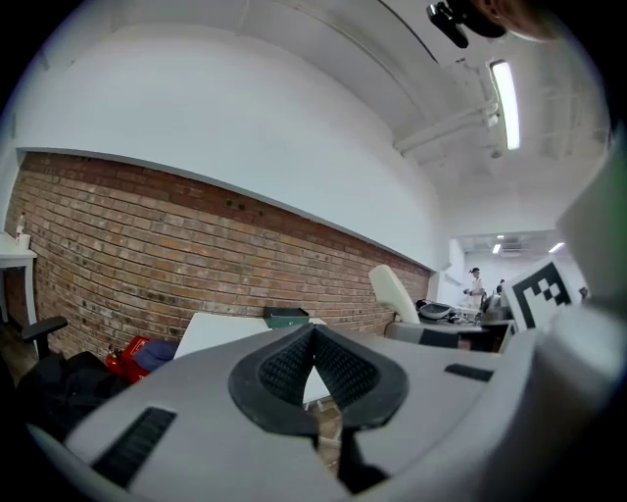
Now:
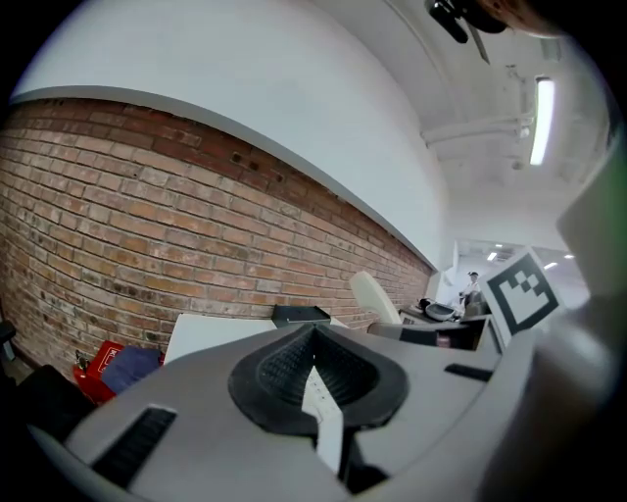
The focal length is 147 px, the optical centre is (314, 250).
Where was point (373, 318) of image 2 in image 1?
[365, 320]
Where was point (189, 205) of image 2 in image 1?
[200, 238]
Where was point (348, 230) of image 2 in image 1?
[323, 245]
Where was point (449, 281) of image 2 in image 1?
[456, 281]
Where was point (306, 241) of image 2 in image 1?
[286, 257]
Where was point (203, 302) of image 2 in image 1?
[212, 304]
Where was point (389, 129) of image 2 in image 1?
[353, 153]
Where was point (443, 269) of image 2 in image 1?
[441, 269]
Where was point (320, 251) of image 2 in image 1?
[299, 263]
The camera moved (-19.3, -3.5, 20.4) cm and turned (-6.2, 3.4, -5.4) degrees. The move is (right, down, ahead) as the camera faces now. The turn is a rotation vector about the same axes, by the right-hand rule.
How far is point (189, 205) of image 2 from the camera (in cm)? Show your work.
Same point in image 1: (200, 238)
Lens distortion: too large to triangulate
Depth by eye ≈ 41.6 cm
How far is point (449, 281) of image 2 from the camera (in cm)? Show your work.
Same point in image 1: (456, 281)
Lens distortion: too large to triangulate
Depth by eye ≈ 279.4 cm
